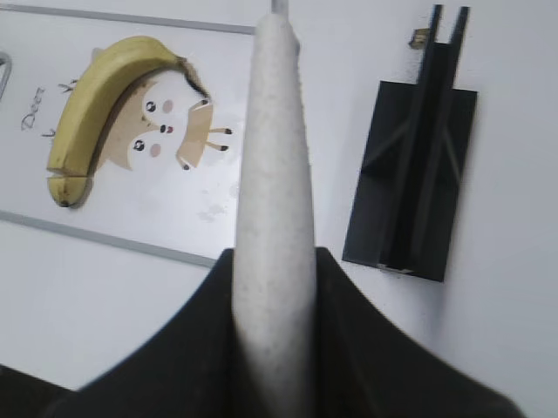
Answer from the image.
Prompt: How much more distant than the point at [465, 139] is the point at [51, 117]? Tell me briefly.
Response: 84 mm.

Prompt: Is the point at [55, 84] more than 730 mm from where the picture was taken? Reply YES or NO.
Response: NO

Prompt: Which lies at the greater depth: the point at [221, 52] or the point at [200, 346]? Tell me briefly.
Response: The point at [221, 52], by depth.

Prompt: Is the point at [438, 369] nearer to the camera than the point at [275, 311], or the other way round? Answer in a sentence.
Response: It's the point at [438, 369].

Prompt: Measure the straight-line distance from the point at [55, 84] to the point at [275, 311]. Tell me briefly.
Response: Around 437 mm.

